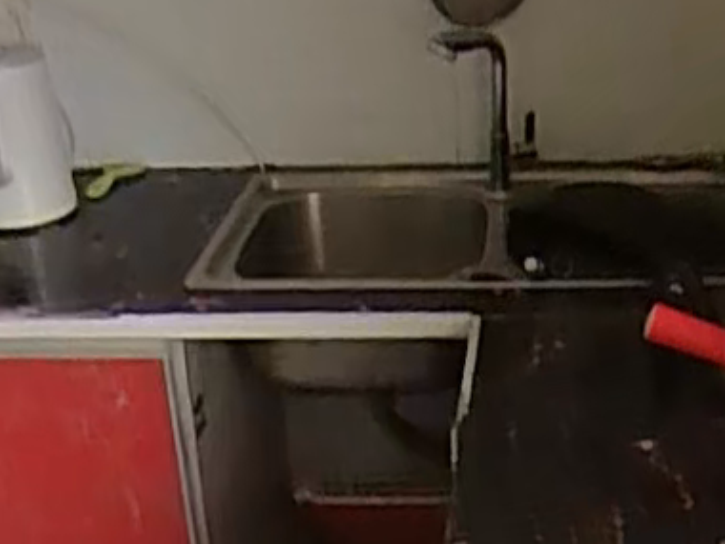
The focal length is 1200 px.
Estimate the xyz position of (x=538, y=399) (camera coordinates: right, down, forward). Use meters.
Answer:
(0.175, 0.127, 1.182)

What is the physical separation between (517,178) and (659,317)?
65.6 centimetres

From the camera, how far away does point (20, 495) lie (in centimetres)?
162.2

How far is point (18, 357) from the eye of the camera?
1504 millimetres

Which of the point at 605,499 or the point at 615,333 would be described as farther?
the point at 615,333

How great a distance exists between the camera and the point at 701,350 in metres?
1.13

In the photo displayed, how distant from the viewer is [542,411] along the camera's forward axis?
45.96 inches

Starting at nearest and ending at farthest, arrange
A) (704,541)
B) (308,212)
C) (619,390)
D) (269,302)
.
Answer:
(704,541) < (619,390) < (269,302) < (308,212)

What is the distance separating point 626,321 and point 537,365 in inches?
5.10

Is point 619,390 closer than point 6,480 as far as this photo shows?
Yes

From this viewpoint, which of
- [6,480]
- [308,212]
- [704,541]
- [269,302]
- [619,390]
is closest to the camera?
[704,541]

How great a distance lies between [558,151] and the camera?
71.49 inches

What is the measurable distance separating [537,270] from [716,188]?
0.43 metres

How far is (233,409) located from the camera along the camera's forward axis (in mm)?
1643

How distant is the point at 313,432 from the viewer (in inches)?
74.00

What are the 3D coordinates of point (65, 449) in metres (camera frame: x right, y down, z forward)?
(-0.378, 0.227, 1.571)

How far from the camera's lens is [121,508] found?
1603mm

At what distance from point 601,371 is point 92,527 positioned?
0.77 metres

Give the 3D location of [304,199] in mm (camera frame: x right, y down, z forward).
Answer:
(-85, -107, 1792)

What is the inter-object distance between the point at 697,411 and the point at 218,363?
26.73 inches

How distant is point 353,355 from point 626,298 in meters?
0.34

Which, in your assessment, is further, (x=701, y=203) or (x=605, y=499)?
(x=701, y=203)

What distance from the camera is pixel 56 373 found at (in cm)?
150.6
